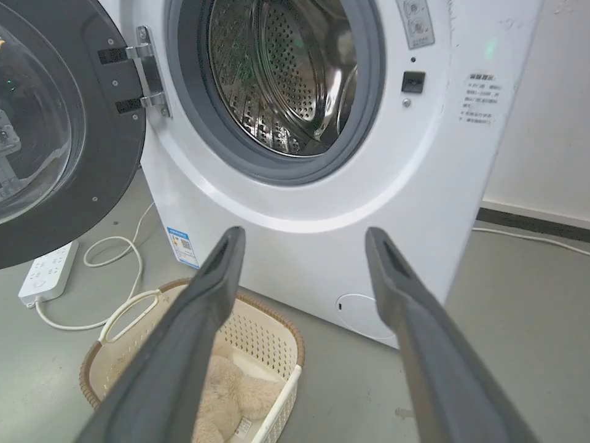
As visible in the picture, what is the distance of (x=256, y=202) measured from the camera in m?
0.539

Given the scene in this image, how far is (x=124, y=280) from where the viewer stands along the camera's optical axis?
0.774 meters

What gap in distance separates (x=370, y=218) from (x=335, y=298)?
0.200 m

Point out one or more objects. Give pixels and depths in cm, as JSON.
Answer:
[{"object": "steel drum", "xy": [285, 74], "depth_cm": 73.1}, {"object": "white power strip", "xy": [50, 274], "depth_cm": 77.1}, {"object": "door", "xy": [107, 154], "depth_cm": 48.0}]

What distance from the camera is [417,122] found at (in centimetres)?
33.8

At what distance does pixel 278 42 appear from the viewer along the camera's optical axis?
2.273ft

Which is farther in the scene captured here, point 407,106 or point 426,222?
point 426,222

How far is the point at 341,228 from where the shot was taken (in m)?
0.455

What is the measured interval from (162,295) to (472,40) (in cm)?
56.4

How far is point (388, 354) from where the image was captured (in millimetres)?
575

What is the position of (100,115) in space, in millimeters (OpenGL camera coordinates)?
(-295, 161, -449)

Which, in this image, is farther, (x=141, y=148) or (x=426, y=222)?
(x=141, y=148)

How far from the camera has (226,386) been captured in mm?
447

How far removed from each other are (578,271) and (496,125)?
679 mm

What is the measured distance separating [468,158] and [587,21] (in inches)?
22.72

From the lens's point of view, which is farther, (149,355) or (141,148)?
(141,148)

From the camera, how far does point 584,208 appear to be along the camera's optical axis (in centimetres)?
73.3

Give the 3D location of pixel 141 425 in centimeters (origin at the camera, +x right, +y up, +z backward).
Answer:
(-2.8, -3.7, -5.4)
